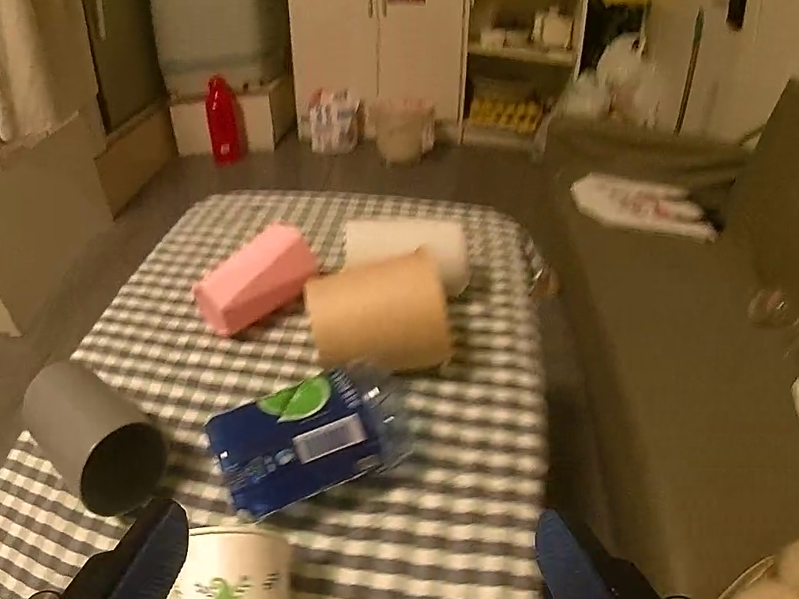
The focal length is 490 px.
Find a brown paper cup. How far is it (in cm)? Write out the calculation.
Position in the image: (384, 313)
Edge pixels: (313, 337), (445, 303)
Apparent span = sqrt((445 - 313)**2 + (337 - 303)**2) = 136 px
Physical span ~ 8.8 cm
Distance from the camera = focal length * physical span / apparent span = 490 * 8.8 / 136 = 31.7 cm
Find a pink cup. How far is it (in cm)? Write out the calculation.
Position in the image: (269, 270)
Edge pixels: (235, 253), (277, 308)
Apparent span = sqrt((277 - 235)**2 + (308 - 253)**2) = 69 px
Physical span ~ 5.8 cm
Distance from the camera = focal length * physical span / apparent span = 490 * 5.8 / 69 = 41.2 cm
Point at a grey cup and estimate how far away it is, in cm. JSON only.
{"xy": [94, 431], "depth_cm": 24.9}
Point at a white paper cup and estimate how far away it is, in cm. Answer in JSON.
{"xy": [230, 598], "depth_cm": 19.5}
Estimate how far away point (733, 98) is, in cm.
97.6
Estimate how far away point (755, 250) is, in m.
0.81
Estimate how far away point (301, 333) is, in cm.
39.8
